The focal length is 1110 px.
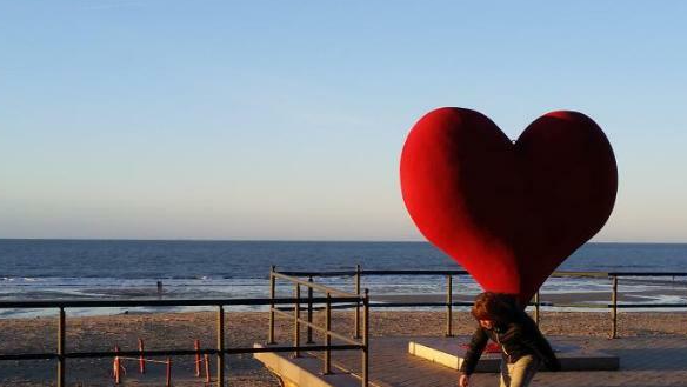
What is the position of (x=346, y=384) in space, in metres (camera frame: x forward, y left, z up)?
(11.92, -0.03, -2.07)

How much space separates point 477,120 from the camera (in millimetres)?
10843

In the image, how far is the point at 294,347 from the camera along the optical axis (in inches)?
424

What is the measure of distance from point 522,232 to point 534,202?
0.31 m

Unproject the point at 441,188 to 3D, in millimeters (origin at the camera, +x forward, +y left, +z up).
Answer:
(10760, -957, 42)

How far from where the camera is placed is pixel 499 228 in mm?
10888

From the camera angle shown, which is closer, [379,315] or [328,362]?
[328,362]

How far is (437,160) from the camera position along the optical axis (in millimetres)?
10715

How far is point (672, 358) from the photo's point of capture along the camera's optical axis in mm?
14453

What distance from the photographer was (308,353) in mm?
14809

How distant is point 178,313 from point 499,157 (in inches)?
1181

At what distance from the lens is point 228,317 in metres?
35.0

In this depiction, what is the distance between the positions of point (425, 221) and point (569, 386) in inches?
97.8

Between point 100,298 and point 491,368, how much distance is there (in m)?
39.7

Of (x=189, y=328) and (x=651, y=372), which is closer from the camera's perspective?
(x=651, y=372)

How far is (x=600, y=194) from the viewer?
11.3 metres

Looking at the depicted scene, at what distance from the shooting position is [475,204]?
35.3 feet

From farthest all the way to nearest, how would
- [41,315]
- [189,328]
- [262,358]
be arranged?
[41,315], [189,328], [262,358]

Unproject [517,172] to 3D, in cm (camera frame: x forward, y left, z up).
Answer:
(1084, -170, 20)

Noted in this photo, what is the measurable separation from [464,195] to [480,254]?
0.71m

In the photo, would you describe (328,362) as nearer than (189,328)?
Yes

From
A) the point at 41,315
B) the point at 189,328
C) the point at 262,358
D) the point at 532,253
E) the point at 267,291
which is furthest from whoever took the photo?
the point at 267,291

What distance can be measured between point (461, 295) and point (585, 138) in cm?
3866
